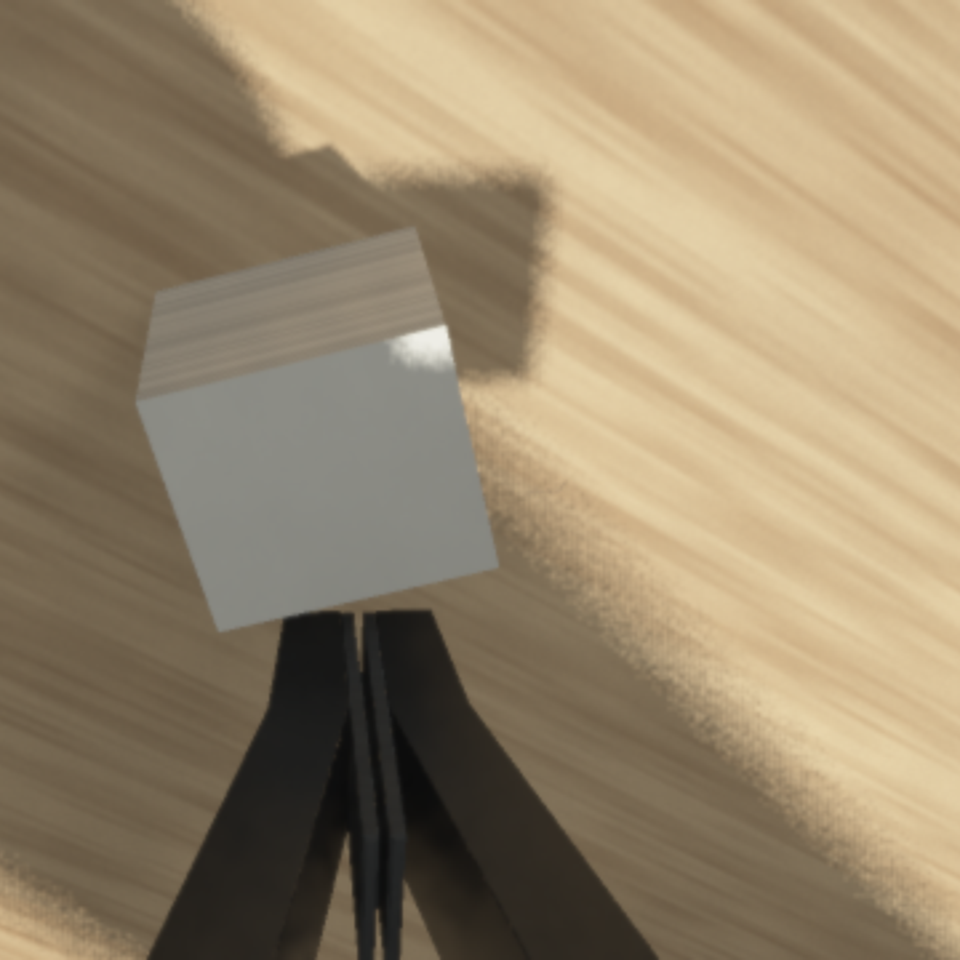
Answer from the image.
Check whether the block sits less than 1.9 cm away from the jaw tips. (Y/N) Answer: N.
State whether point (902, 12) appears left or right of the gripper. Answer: right
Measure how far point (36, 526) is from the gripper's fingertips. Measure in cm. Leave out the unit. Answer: 4.5
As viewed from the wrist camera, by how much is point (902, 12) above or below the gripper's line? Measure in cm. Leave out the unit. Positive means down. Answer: -7.2
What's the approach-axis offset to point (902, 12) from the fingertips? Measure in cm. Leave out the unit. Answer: 1.7
